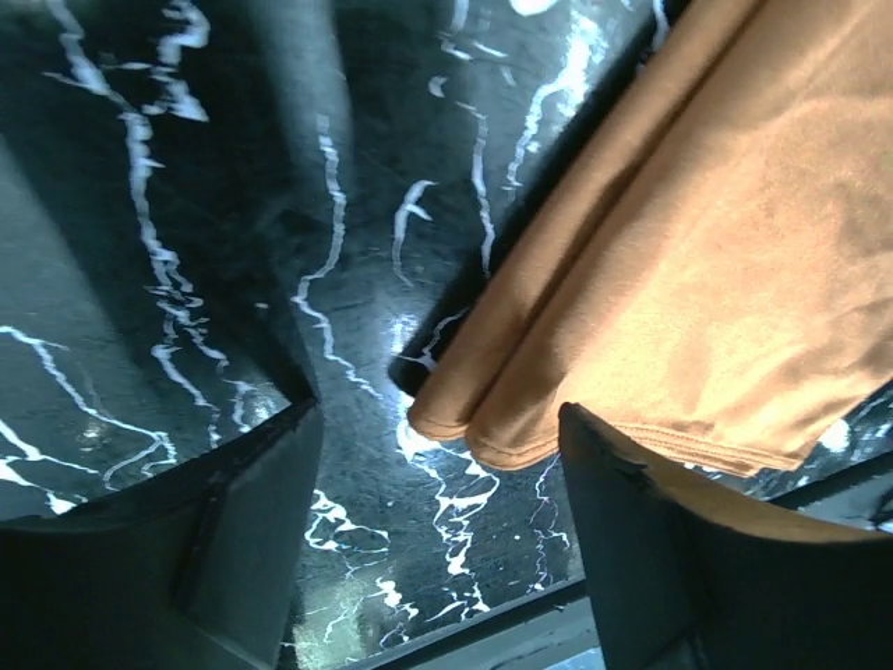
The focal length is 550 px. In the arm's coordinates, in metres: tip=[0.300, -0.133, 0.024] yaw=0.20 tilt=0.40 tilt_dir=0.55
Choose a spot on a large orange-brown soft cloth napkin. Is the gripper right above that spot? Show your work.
Large orange-brown soft cloth napkin: pixel (695, 289)
Where the gripper would land: (441, 410)
Offset right in the picture ≈ 0.087 m
Offset up in the picture ≈ 0.013 m
Picture right, in the arm's axes = (cos(yaw), sin(yaw)) = (cos(0.20), sin(0.20)) = (0.980, 0.199)
Picture up, in the arm's axes = (-sin(yaw), cos(yaw)) = (-0.199, 0.980)
Move = offset right · picture right + offset up · picture up = 0.087 · (0.980, 0.199) + 0.013 · (-0.199, 0.980) = (0.083, 0.030) m
Goal = tip + move = (0.300, -0.133) + (0.083, 0.030) = (0.383, -0.103) m
Length of the move = √(0.083² + 0.030²) = 0.088 m
Lined up (within 0.02 m)? 0.088 ≥ 0.02, so no
